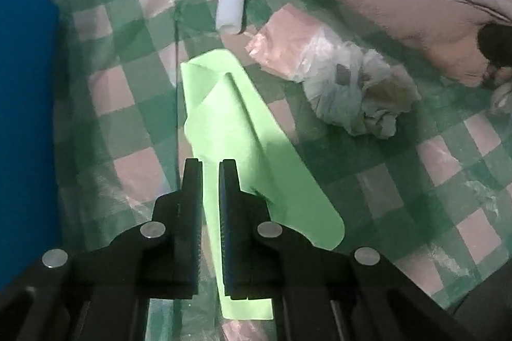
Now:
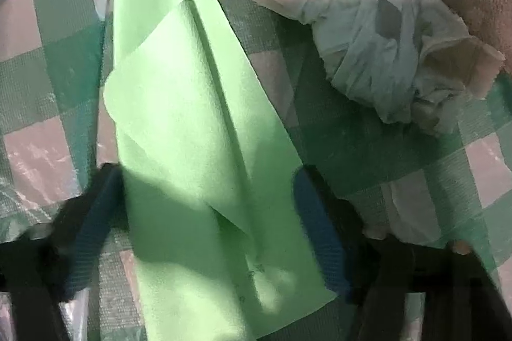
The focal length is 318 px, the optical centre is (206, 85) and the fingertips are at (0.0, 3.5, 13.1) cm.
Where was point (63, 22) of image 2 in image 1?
[148, 88]
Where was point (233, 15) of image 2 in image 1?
[256, 81]
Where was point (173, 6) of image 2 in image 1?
[220, 77]
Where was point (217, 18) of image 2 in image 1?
[246, 83]
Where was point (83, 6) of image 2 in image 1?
[161, 78]
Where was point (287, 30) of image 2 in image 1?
[288, 87]
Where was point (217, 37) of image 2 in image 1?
[247, 94]
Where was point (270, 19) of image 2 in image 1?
[278, 82]
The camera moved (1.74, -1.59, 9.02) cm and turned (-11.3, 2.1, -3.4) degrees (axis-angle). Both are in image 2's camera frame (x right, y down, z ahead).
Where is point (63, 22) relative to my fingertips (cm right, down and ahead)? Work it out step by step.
Match in image 1: (148, 88)
Lens distortion: too large to triangulate
Estimated depth ~ 13.6 cm
Right of the camera ~ -6.7 cm
Down from the camera ~ -3.0 cm
Offset = (right, down, depth) - fingertips = (-6.7, -3.0, 13.6) - (0.0, 3.5, 13.1) = (-6.7, -6.5, 0.5) cm
Would closing now pinch that exact spot? no
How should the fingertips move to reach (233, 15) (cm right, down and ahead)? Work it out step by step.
Match in image 1: (256, 81)
Lens distortion: small
Corrected for the turn = (256, 81) rotated by (11.3, -2.1, 3.4) degrees = (247, 20)
Disparity in x = 247 - 233 = 14 px
Pixels from centre = 247 - 206 = 41 px
Depth = (focal length * move right - pixels from centre * move ahead) / disparity = (318 * 1.74 - 41 * 9.02) / 14 = (553.32 - 369.82) / 14 = 183.5 / 14 = 13.1 cm
Right of the camera = (x - centre x) * depth / focal length = (233 - 206) * 13.1 / 318 = 1.1 cm
Down from the camera = (y - centre y) * depth / focal length = (15 - 85) * 13.1 / 318 = -2.9 cm
Offset = (right, down, depth) - fingertips = (1.1, -2.9, 13.1) - (0.0, 3.5, 13.1) = (1.1, -6.4, 0.0) cm
Would closing now pinch that exact spot? no
